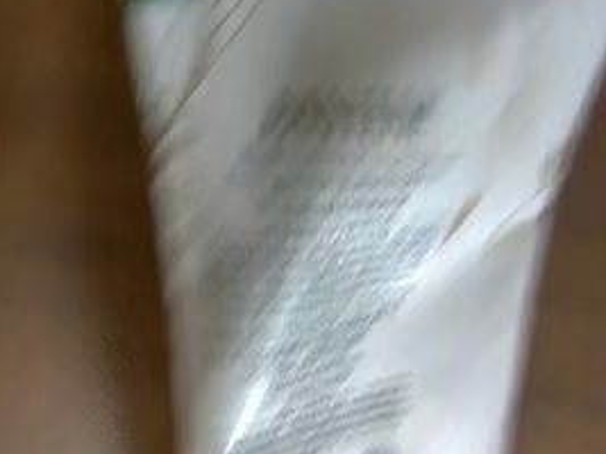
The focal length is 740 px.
Q: What's the distance from my viewpoint to point (557, 69)? (in metres) Return JSON.
A: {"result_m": 0.162}
Q: Estimate depth: point (76, 112). (in metres) Return JSON.
A: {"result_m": 0.119}
Q: Quick one: depth of point (17, 373)? (in metres) Return JSON.
A: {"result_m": 0.126}
Q: If I'm looking through this camera, how far away is point (32, 234)? (in metres) Return JSON.
A: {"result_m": 0.121}
Q: At what distance from the camera does point (600, 157) appear? (in metres) Return JSON.
A: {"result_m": 0.176}
Q: Camera-to-point (87, 196) range? (in metres) Return JSON.
A: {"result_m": 0.123}
Q: depth of point (30, 382)
(in metres) Return JSON.
A: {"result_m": 0.128}
